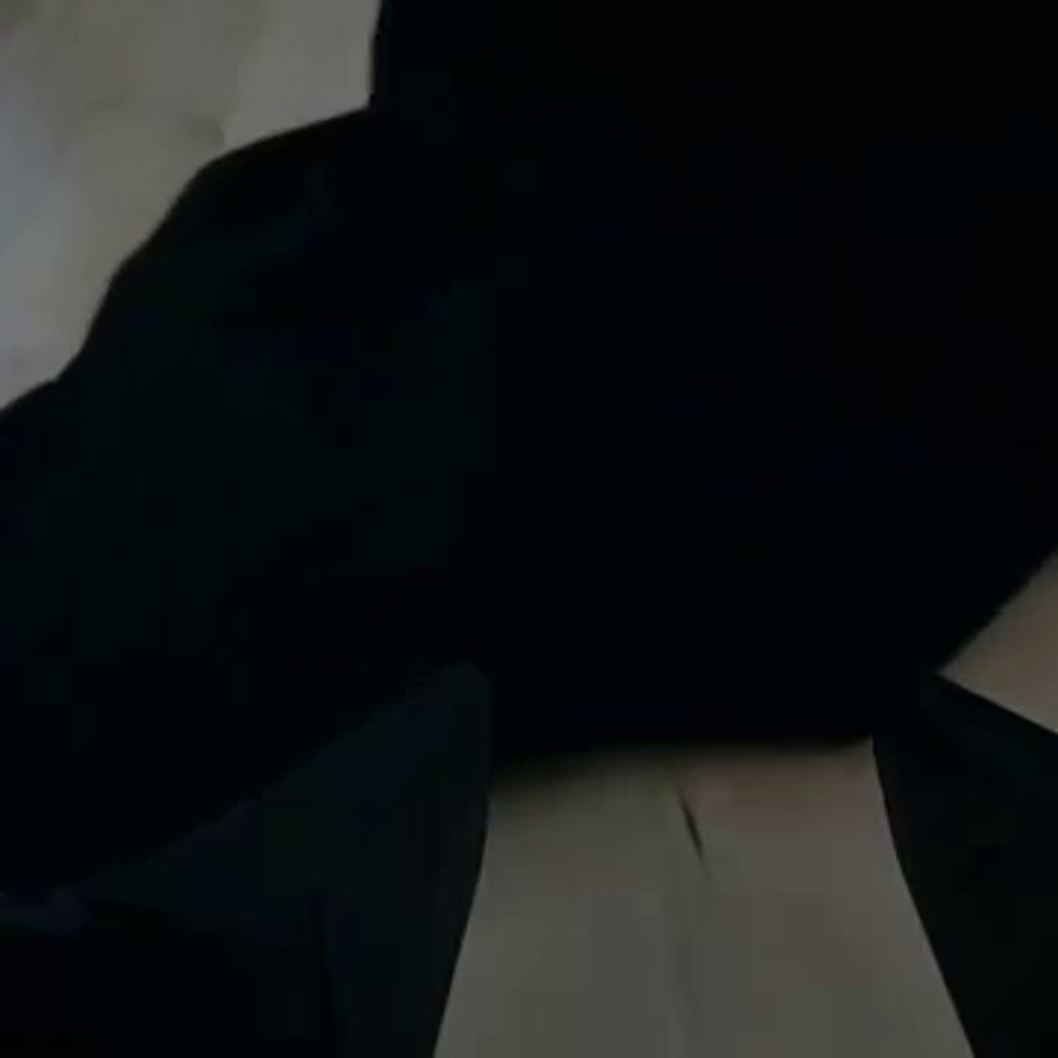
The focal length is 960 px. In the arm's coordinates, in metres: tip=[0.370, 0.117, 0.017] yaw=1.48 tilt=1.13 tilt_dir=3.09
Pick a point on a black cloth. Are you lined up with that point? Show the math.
Black cloth: at (621, 377)
Spot straight below the gripper: (689, 811)
Offset right in the image ≈ -0.008 m
Offset up in the image ≈ 0.072 m
Image right, in the arm's axes = (cos(yaw), sin(yaw)) = (cos(1.48), sin(1.48)) = (0.091, 0.996)
Image up, in the arm's axes = (-sin(yaw), cos(yaw)) = (-0.996, 0.091)
Move = offset right · image right + offset up · image up = -0.008 · (0.091, 0.996) + 0.072 · (-0.996, 0.091) = (-0.072, -0.001) m
Goal = tip + move = (0.370, 0.117) + (-0.072, -0.001) = (0.298, 0.116) m
Distance to move = √((-0.072)² + (-0.001)²) = 0.072 m
Lined up (within 0.02 m)? 0.072 ≥ 0.02, so no
